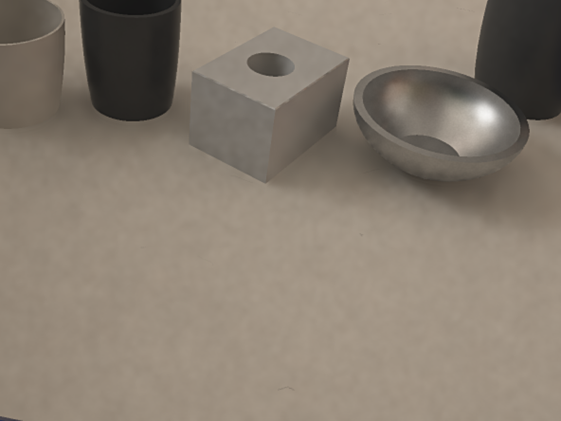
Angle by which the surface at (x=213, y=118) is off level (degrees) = 90
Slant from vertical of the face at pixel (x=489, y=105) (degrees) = 21
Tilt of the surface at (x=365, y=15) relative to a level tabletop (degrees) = 0
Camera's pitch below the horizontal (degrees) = 40
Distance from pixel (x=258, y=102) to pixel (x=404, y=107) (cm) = 9.7
